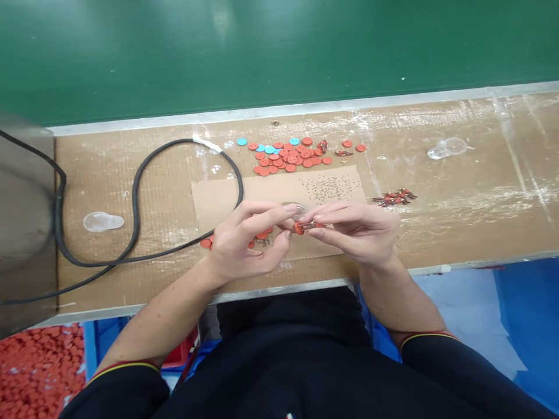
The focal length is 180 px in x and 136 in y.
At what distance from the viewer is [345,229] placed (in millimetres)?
233

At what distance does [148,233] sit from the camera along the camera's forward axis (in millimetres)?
280

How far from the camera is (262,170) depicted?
1.025ft

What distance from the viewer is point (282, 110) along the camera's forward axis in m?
0.342

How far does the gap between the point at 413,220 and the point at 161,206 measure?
0.429 metres

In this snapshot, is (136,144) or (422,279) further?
(422,279)

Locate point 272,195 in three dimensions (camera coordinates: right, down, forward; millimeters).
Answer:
(-13, -30, 307)

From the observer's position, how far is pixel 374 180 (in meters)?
0.339

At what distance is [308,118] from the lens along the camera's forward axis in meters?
0.342

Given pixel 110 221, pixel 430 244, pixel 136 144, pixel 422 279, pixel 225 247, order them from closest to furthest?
pixel 225 247 < pixel 110 221 < pixel 136 144 < pixel 430 244 < pixel 422 279

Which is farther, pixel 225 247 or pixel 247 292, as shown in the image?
pixel 247 292

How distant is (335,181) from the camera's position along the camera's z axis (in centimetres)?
32.7

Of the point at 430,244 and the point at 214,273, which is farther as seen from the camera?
the point at 430,244

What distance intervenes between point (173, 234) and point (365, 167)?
36.5cm

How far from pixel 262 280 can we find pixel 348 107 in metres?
0.435

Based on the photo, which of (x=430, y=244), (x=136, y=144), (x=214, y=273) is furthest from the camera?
(x=430, y=244)

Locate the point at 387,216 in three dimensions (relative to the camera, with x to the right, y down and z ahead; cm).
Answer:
(10.2, 0.9, 18.6)

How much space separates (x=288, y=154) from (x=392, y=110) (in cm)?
23.4

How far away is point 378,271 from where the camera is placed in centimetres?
23.2

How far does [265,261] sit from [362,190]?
0.244m

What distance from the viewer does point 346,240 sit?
18.5 centimetres

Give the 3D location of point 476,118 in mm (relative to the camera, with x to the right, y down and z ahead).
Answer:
(366, -226, 382)

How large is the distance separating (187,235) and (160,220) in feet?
0.184
